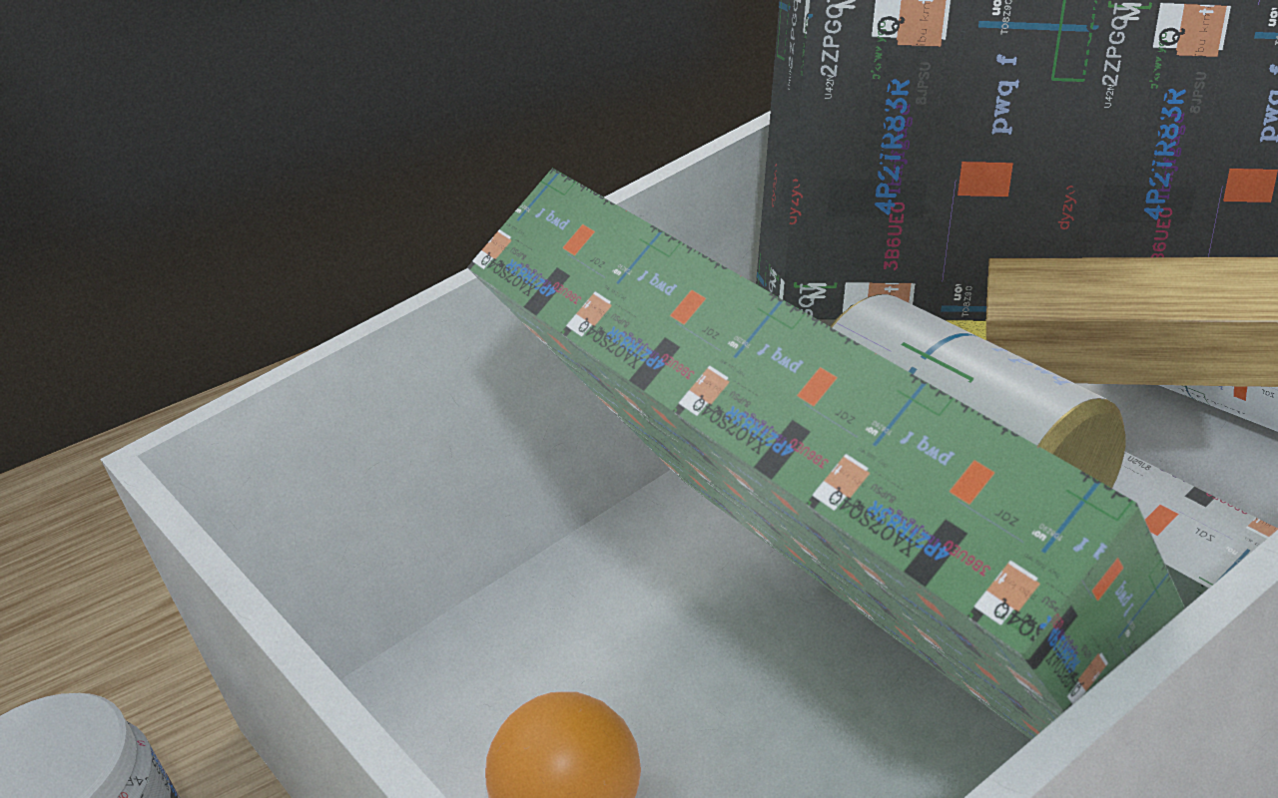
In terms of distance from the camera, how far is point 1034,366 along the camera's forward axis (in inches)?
22.37

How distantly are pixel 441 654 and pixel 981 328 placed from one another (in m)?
0.350

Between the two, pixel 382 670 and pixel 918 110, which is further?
pixel 382 670

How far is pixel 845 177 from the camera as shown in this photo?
2.198 ft

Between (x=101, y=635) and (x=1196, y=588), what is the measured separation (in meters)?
0.572

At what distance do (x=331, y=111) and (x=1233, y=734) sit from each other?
707 mm

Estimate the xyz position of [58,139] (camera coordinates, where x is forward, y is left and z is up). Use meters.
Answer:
(0.883, 0.361, 0.162)

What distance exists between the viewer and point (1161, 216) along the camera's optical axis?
2.293 ft

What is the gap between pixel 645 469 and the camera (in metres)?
0.793

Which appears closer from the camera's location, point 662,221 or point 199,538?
point 199,538

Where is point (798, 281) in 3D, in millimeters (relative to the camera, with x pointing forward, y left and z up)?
(686, -77, 57)

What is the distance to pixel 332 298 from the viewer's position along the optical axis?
1008 mm

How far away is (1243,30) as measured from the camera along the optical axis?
2.200 feet

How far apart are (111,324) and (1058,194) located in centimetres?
61.6

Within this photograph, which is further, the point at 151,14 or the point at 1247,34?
the point at 151,14

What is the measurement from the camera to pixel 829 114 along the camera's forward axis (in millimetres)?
658

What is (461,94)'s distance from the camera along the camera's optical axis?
0.983 m
